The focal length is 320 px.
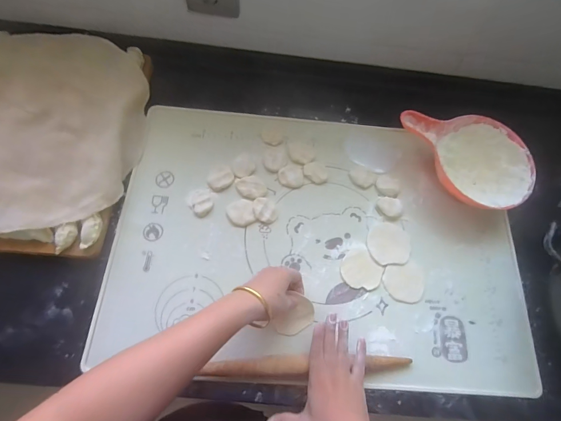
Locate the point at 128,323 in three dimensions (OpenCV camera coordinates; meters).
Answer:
(-0.217, 0.162, 0.462)

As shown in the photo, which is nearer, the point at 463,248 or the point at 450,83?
the point at 463,248

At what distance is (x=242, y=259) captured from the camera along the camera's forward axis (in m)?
0.50

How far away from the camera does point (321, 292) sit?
0.48m

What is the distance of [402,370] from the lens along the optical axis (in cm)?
44.1

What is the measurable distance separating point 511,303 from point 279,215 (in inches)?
15.24

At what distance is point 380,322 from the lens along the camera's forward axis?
47.2 centimetres

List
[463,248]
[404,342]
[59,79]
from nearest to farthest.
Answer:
[404,342]
[463,248]
[59,79]

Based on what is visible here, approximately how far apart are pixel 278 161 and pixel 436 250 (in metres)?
0.30

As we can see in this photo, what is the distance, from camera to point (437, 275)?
499 mm

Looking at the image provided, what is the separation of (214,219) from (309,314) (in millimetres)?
212

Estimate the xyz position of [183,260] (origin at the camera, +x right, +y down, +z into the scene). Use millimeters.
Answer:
(-149, 77, 498)

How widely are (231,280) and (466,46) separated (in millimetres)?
570

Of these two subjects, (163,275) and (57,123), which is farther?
(57,123)

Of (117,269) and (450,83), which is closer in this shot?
(117,269)

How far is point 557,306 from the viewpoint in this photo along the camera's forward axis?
1.377 ft

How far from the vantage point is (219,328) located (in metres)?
0.34

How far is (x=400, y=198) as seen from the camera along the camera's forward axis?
543 millimetres

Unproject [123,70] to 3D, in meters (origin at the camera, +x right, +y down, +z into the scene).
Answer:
(-0.276, -0.246, 0.580)

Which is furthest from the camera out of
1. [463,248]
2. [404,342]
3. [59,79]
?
[59,79]

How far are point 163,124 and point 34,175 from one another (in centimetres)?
21.1

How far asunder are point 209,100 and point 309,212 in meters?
0.34

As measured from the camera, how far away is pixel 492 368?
448 millimetres
